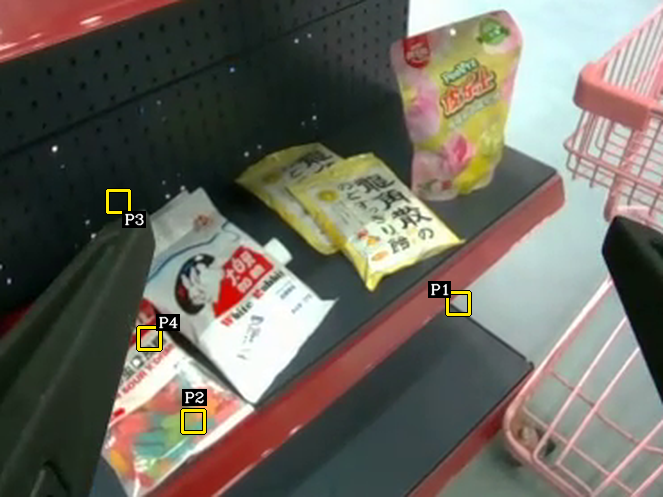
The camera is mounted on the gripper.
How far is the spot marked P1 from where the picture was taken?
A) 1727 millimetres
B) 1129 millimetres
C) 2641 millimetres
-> B)
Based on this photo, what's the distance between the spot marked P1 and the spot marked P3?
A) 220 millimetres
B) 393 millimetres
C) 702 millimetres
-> C)
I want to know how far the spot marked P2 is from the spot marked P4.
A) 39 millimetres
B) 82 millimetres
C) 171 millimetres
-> B)
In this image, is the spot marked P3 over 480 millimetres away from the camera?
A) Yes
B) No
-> A)
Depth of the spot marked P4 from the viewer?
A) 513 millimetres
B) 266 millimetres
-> A)
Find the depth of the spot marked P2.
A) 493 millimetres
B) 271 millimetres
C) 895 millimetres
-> A)
